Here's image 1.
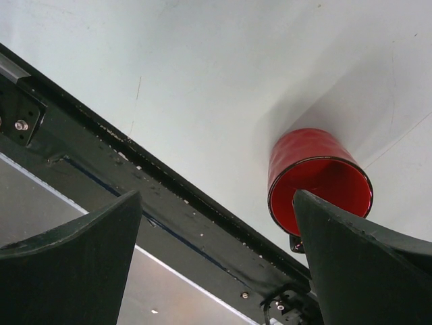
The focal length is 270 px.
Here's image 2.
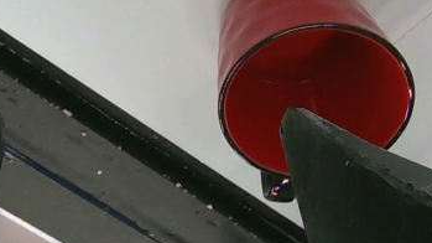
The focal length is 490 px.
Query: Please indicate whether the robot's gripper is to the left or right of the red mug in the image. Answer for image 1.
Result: left
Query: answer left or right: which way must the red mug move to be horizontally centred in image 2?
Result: left
